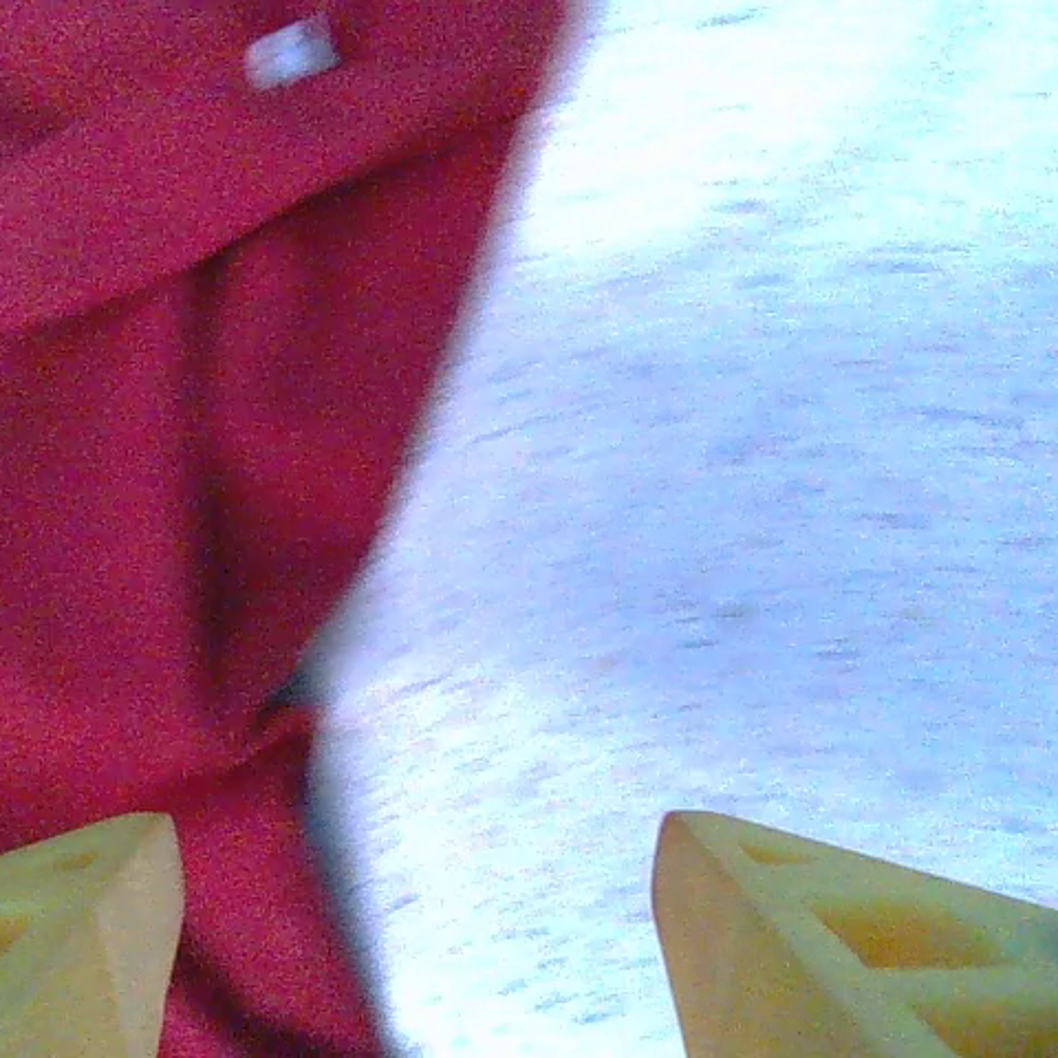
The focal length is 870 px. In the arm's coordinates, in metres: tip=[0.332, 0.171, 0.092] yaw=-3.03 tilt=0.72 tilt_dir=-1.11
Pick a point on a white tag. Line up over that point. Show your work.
White tag: pixel (289, 51)
Where the gripper would land: (537, 794)
Gap right in the image ≈ -0.043 m
Gap up in the image ≈ 0.160 m
Image right, in the arm's axes = (cos(yaw), sin(yaw)) = (cos(-3.03), sin(-3.03)) = (-0.994, -0.111)
Image up, in the arm's axes = (-sin(yaw), cos(yaw)) = (0.111, -0.994)
Move = gap right × image right + gap up × image up = -0.043 × (-0.994, -0.111) + 0.160 × (0.111, -0.994) = (0.061, -0.154) m
New position = tip + move = (0.332, 0.171) + (0.061, -0.154) = (0.393, 0.017) m
Distance to move = √(0.061² + (-0.154)²) = 0.166 m
Lined up already (within 0.02 m)? 0.166 ≥ 0.02, so no
